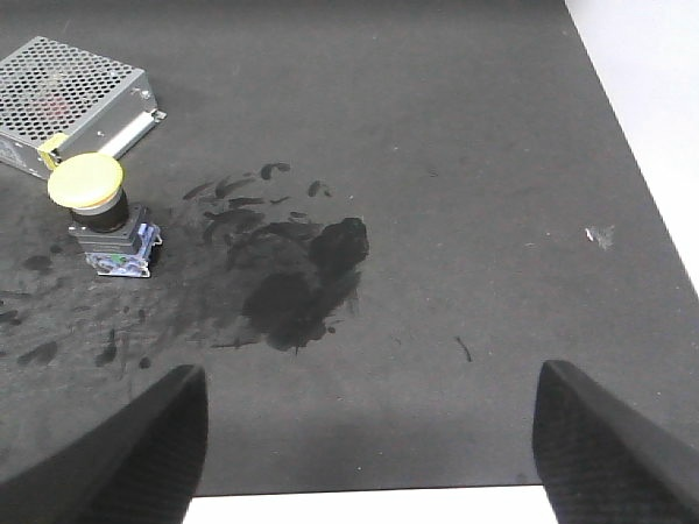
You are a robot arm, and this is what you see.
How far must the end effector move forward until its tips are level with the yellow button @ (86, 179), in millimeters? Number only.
209
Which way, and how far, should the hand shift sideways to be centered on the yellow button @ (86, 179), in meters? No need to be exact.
0.15 left
